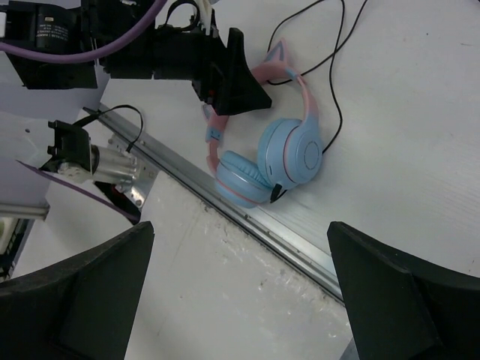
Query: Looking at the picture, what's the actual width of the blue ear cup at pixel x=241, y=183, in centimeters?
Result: About 7.8 cm.
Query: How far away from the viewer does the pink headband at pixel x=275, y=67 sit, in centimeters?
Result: About 40.9 cm.
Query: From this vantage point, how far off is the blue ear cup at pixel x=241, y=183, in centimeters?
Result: About 35.9 cm.
